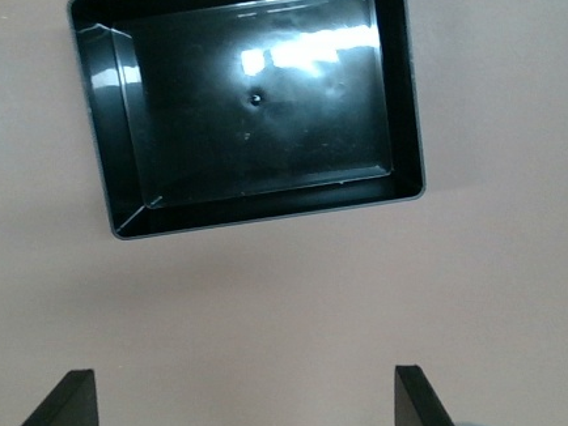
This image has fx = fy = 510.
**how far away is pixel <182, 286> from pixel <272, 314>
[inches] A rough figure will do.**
5in.

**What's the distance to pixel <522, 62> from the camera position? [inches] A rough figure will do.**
23in.

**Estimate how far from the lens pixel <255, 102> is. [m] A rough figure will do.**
0.59m.

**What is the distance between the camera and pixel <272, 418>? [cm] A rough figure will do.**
68cm.

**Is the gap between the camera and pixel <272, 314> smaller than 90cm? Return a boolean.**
True

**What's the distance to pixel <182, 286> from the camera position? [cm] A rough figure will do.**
64cm.

